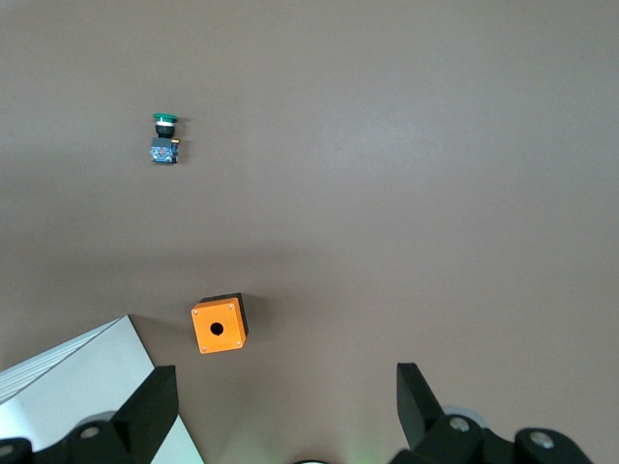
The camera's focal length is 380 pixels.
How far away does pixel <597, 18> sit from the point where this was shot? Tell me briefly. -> Estimated at 60 centimetres.
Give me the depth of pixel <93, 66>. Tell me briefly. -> 62 centimetres from the camera.
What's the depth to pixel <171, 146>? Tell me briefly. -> Roughly 61 centimetres from the viewpoint.
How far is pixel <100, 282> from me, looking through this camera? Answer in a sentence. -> The depth is 67 centimetres.
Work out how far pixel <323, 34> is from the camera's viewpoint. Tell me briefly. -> 61 centimetres or so.
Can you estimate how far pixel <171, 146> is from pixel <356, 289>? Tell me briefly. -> approx 40 centimetres
